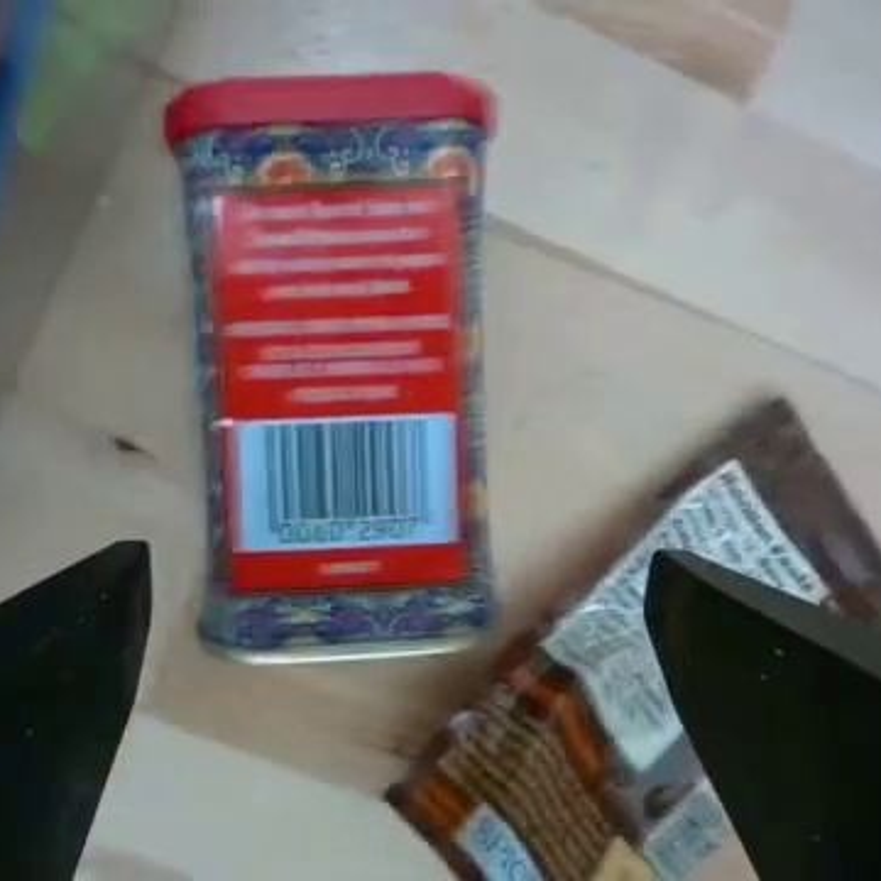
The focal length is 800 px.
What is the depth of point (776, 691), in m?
0.080
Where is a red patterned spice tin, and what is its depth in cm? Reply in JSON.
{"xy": [336, 368], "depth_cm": 10.8}
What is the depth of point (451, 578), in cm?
10.9
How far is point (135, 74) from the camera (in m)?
0.165
